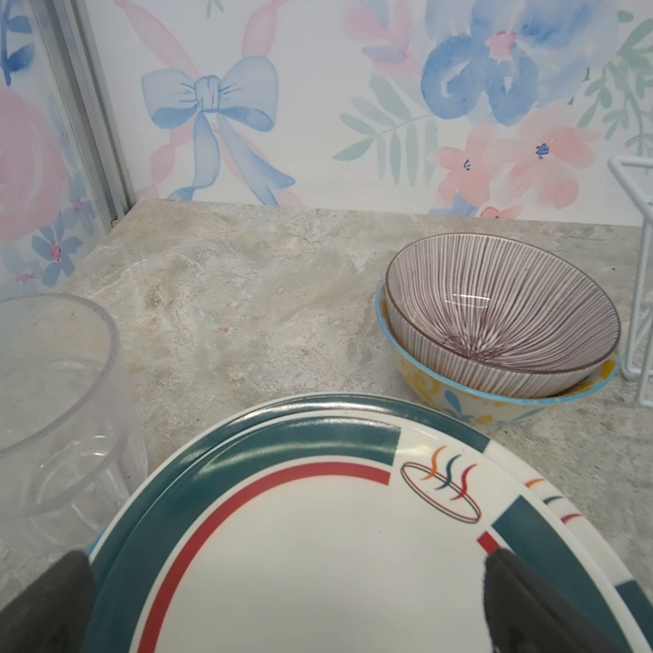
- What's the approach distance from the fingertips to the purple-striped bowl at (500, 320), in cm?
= 17.4
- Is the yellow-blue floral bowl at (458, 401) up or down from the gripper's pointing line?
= down
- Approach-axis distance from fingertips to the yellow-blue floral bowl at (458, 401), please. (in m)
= 0.102
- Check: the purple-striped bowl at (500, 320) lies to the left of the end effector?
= No.
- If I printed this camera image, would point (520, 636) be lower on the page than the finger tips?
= Yes.
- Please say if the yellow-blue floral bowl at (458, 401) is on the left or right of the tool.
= right
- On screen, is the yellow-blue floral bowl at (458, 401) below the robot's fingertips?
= No.
